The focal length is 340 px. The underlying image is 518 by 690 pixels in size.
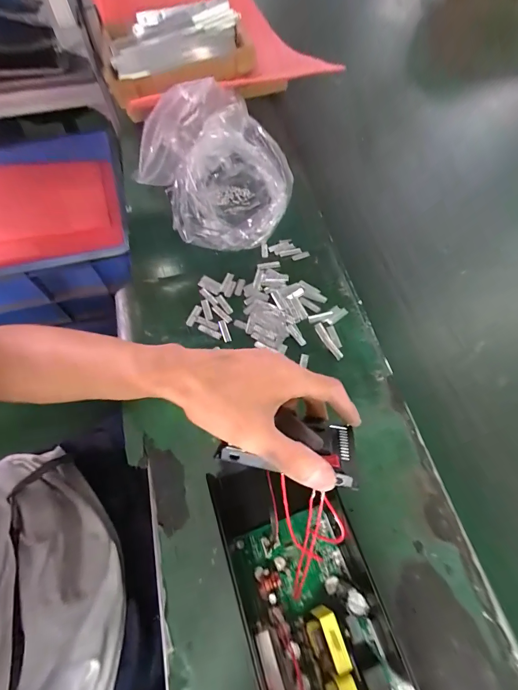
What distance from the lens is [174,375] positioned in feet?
0.78

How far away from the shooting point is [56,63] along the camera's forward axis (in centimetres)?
54.8

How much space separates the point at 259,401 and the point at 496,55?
1.25 m

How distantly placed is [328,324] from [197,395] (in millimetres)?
234

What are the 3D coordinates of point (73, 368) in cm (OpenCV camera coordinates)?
(-15.5, 2.0, 27.9)

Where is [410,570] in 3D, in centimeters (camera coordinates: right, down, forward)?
(13.6, 20.3, 30.2)

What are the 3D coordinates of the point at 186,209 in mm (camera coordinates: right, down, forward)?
(-101, -189, 469)

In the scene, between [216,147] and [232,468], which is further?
[216,147]

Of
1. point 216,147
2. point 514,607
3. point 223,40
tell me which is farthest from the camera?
point 223,40

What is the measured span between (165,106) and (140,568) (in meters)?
0.64

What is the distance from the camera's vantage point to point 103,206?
709 mm

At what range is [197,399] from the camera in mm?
228

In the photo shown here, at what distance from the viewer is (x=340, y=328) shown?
0.41m

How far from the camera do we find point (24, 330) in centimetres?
31.5

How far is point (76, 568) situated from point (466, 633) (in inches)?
15.20

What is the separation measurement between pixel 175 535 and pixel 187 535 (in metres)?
0.01

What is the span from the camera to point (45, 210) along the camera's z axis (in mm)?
734

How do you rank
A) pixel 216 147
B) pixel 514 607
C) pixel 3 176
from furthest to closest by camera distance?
pixel 3 176, pixel 216 147, pixel 514 607

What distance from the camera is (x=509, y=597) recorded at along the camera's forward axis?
0.34 metres

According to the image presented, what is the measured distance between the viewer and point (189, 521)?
322 millimetres

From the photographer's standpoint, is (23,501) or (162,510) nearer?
(162,510)

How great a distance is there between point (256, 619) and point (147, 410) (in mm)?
220

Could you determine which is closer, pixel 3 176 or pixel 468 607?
pixel 468 607
